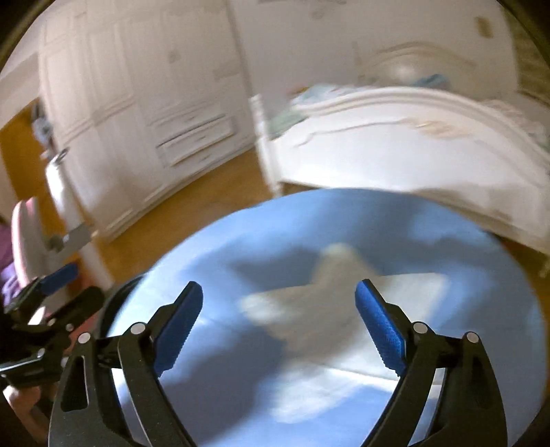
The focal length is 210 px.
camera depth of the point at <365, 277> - 0.222 metres
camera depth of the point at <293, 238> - 0.296 metres
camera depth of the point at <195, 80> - 1.644 metres
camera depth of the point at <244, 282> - 0.252 metres
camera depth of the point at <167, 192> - 1.923 metres
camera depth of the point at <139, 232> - 1.501 metres
